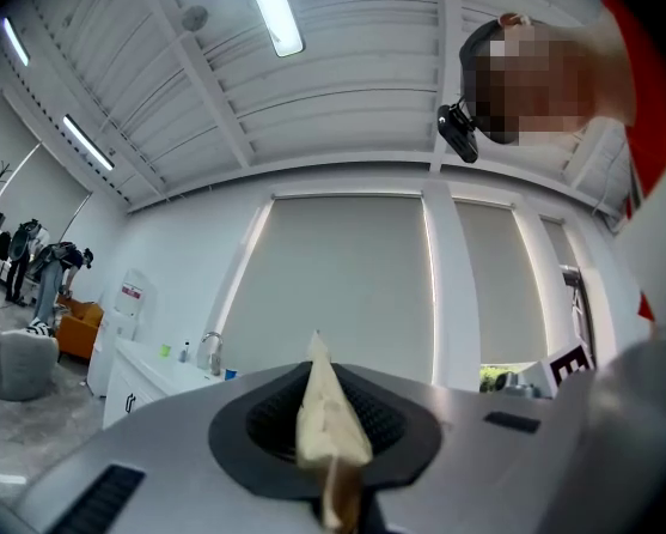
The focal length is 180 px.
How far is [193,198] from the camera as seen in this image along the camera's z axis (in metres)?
2.17

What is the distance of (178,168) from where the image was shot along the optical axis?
1962mm

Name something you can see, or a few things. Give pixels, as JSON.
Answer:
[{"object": "stick", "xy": [321, 412]}]

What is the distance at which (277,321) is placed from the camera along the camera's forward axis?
1242mm

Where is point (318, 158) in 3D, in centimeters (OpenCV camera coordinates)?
(-12.6, -105.3, 161.3)

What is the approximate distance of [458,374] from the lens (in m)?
0.78

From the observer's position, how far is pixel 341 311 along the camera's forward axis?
47.89 inches

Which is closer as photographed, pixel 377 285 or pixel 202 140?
pixel 377 285

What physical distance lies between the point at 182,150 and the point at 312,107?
183.5cm

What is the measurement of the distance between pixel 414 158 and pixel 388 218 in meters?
0.62

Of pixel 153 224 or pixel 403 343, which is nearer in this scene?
pixel 403 343

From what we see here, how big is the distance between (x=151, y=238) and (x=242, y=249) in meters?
1.97

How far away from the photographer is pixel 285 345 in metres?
1.15

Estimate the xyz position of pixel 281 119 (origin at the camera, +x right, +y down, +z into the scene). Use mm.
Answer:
(-472, -1448, 1448)

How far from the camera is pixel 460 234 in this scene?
119.8 centimetres

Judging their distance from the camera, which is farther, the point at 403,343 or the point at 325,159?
the point at 325,159

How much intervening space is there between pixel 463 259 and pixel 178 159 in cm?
344.3

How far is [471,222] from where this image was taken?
4.666 ft
